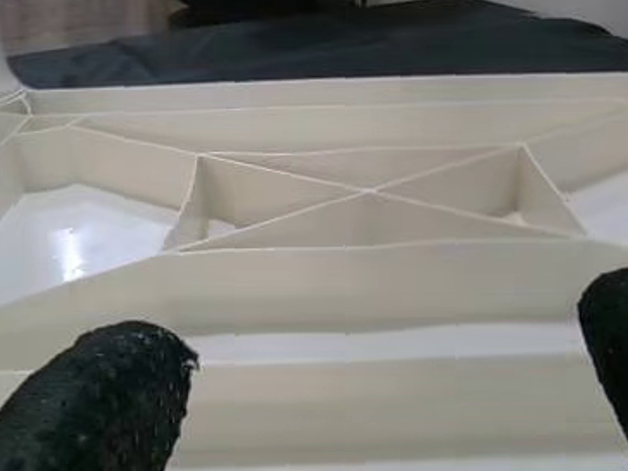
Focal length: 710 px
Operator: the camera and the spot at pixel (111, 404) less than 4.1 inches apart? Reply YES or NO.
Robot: YES
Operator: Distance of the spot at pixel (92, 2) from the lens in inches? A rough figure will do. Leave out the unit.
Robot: 44
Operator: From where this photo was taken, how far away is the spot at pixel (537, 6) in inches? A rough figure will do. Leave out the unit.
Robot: 32
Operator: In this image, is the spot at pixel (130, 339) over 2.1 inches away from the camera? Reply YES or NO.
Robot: YES
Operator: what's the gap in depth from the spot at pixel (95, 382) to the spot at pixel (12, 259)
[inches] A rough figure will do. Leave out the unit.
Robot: 8
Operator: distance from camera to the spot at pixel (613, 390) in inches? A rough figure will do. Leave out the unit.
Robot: 4
